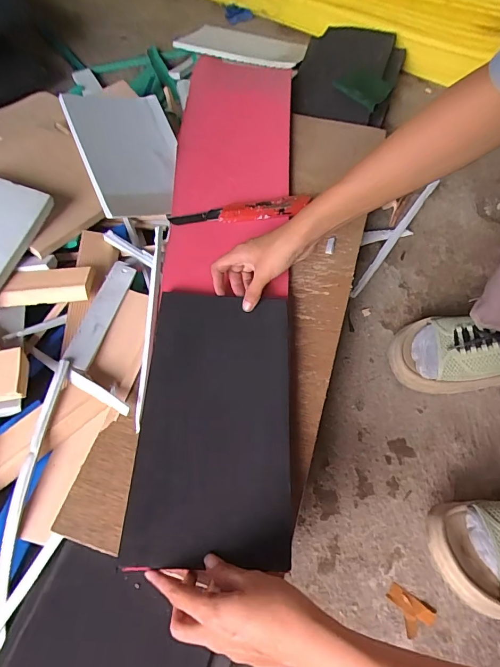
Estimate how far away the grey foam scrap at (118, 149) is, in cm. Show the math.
Endpoints: (105, 94), (155, 217)
Actual size ≈ 20.0 cm
Apparent size = sqrt((155 - 105)^2 + (217 - 94)^2) = 133 px
Focal length ≈ 390 px
Depth = focal length * actual size / apparent size = 390 * 20.0 / 133 = 58.6 cm
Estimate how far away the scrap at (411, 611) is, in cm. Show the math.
Endpoints: (391, 584), (417, 635)
Actual size ≈ 5.8 cm
Apparent size = sqrt((417 - 391)^2 + (635 - 584)^2) = 57 px
Depth = focal length * actual size / apparent size = 390 * 5.8 / 57 = 39.7 cm
